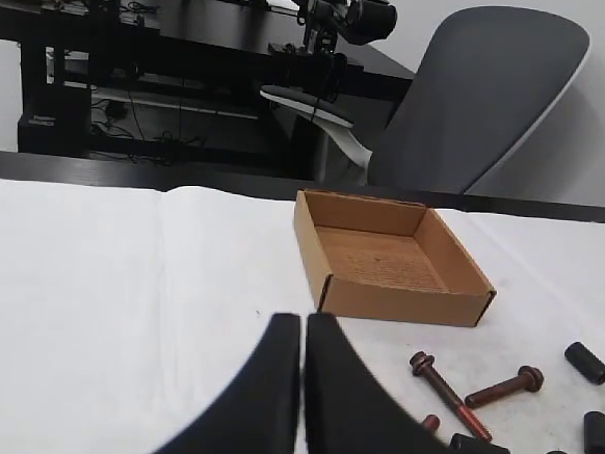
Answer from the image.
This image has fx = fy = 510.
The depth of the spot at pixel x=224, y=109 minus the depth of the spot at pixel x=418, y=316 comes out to 94 in.
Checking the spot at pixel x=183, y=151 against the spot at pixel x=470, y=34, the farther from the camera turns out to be the spot at pixel x=183, y=151.
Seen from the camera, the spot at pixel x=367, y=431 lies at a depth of 3 in.
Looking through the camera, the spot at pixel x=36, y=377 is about 12 in away.
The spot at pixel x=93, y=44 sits 45 in from the camera.
